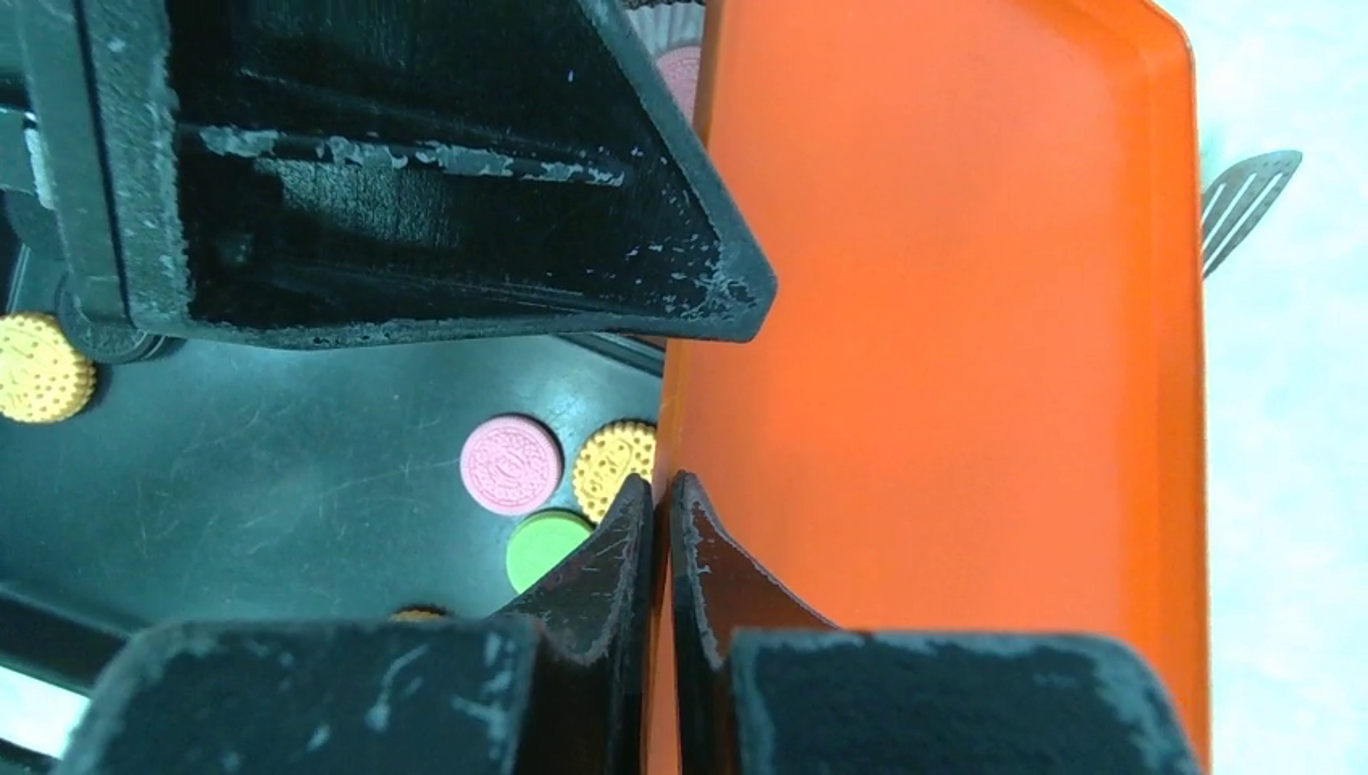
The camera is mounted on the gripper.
Vertical direction in the photo, the orange plastic lid at pixel <938, 443> to the white pleated paper liner at pixel <681, 31>: up.
Moving the white pleated paper liner at pixel <681, 31> over to the orange plastic lid at pixel <938, 443> requires a horizontal shift in the frame to the right.
With respect to the pink cookie at pixel <510, 452>, the orange plastic lid at pixel <938, 443> is positioned to the right in the frame.
Along the image's vertical axis, the white pleated paper liner at pixel <681, 31> is displaced from the pink cookie at pixel <510, 452> in this direction: up.
The depth of the orange plastic lid at pixel <938, 443> relative to the pink cookie at pixel <510, 452>, from the camera's perspective: closer.
